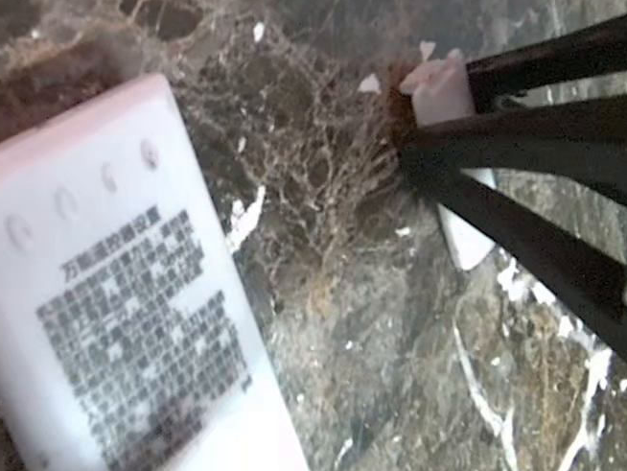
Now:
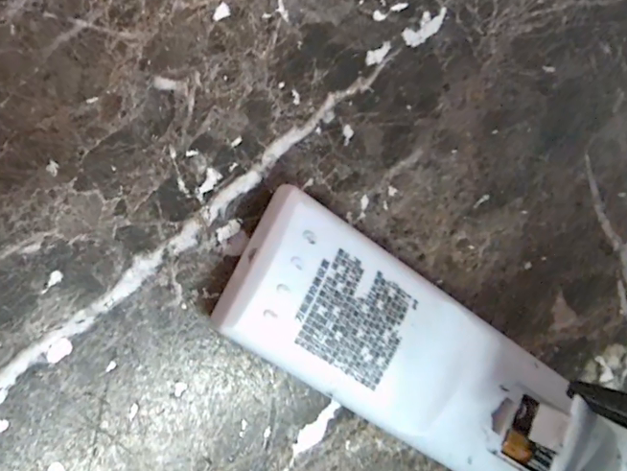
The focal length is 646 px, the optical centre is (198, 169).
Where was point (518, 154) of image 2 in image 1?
[381, 363]
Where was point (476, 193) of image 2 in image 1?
[336, 443]
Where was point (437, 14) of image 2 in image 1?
[253, 200]
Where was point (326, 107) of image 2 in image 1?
hidden
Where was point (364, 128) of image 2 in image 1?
hidden
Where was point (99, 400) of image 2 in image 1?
out of view
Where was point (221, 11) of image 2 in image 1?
out of view
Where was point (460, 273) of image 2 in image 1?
out of view
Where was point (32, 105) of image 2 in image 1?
out of view
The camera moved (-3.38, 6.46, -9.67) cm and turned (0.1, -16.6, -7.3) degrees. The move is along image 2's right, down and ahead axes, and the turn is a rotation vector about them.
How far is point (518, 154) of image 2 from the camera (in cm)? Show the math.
Same point in image 1: (381, 363)
Lens distortion: small, but non-square pixels can throw off triangulation
Estimated depth: about 25.3 cm
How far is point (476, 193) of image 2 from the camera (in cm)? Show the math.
Same point in image 1: (336, 443)
Lens distortion: small, but non-square pixels can throw off triangulation
Estimated depth: about 24.7 cm
